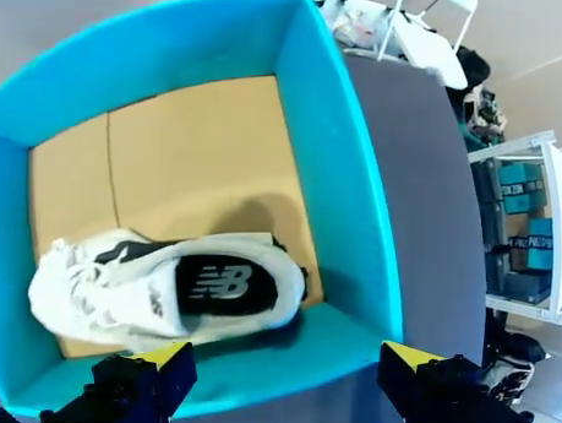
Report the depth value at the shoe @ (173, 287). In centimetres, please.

Depth: 15.1 cm.

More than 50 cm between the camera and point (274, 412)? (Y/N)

N.

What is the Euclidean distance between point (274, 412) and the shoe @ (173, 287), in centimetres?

About 23.9 cm apart.

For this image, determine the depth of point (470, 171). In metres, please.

Approximately 0.362 m.

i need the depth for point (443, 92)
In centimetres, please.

Its depth is about 37.2 cm.

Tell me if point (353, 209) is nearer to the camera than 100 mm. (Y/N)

N.

